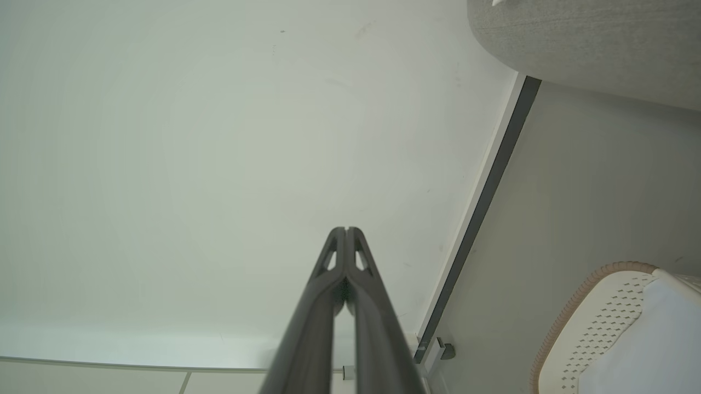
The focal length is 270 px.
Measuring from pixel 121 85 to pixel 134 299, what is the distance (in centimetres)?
70.4

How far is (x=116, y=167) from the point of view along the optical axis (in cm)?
65.4

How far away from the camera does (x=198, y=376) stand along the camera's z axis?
3.082 feet

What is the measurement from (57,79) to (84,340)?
99.7 cm

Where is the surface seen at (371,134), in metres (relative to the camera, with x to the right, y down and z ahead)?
(0.053, -0.207, 0.661)

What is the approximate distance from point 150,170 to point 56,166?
0.233 meters

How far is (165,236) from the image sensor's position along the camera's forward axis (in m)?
0.773

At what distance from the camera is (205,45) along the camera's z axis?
53.7cm

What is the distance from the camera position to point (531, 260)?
0.627 m

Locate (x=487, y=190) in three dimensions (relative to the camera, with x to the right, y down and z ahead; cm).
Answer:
(39.2, -7.9, 75.7)

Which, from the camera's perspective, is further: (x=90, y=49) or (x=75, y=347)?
(x=75, y=347)

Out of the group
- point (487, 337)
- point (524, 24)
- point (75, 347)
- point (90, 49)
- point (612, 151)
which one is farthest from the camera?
point (75, 347)

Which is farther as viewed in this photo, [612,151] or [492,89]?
[492,89]

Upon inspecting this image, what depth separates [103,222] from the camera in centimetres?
73.0

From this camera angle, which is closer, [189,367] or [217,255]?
[217,255]

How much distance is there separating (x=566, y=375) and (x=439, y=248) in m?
0.487

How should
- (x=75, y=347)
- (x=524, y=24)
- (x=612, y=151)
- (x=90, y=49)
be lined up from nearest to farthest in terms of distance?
(x=524, y=24), (x=612, y=151), (x=90, y=49), (x=75, y=347)

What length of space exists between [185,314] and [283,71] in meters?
0.889

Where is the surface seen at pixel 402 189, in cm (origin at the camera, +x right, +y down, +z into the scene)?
(14.9, -8.0, 75.0)

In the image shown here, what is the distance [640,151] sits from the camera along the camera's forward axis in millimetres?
406

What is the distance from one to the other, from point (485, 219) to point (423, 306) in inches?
16.45

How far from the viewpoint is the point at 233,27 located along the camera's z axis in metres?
0.524

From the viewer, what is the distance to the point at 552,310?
559 mm
